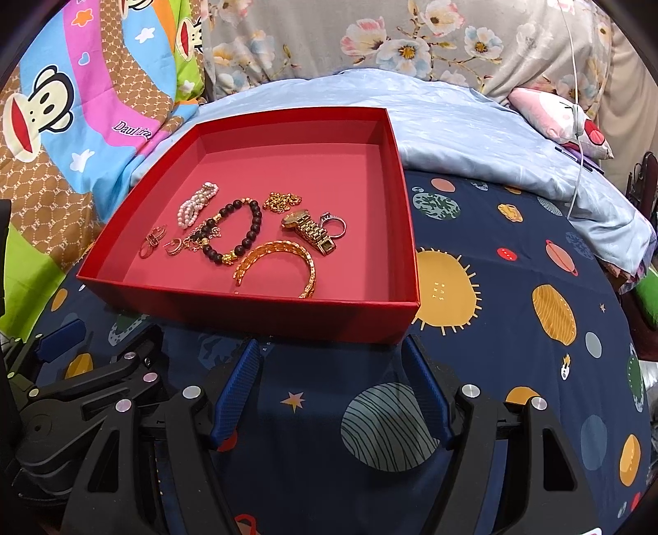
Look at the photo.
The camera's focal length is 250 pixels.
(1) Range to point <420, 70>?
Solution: Close to 72.4 cm.
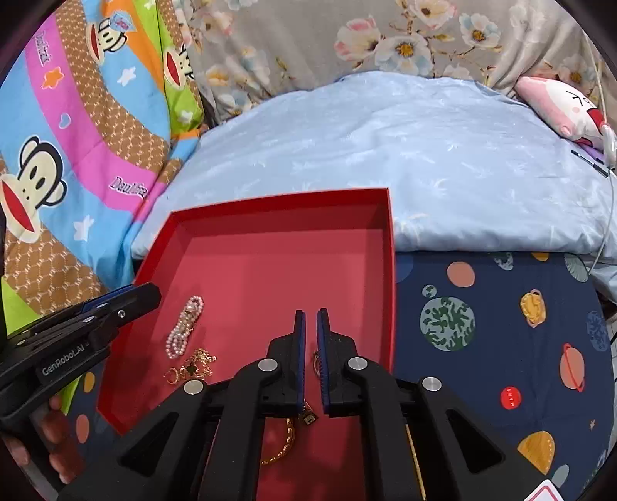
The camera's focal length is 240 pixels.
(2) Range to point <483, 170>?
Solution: Close to 25.4 cm.
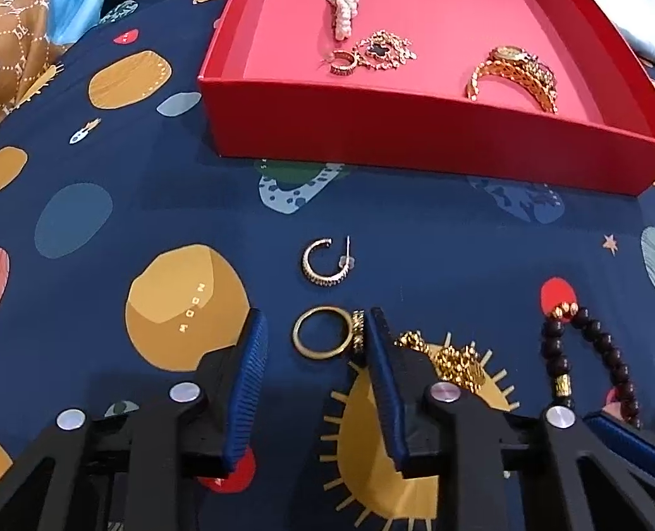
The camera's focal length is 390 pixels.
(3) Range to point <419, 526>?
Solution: Close to 10.0 cm.
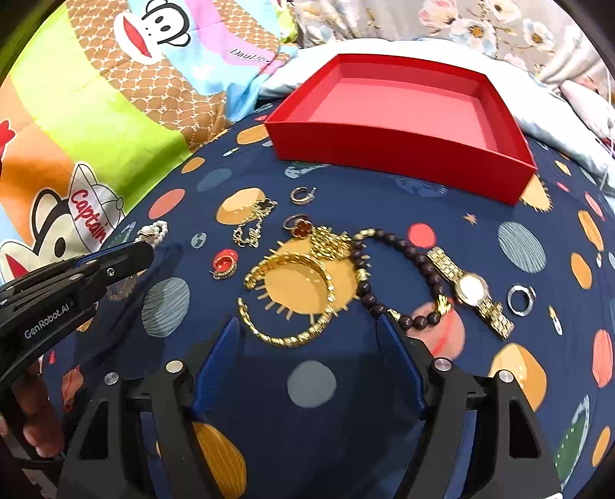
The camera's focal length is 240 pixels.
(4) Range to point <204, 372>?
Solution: Close to 6.9 cm.
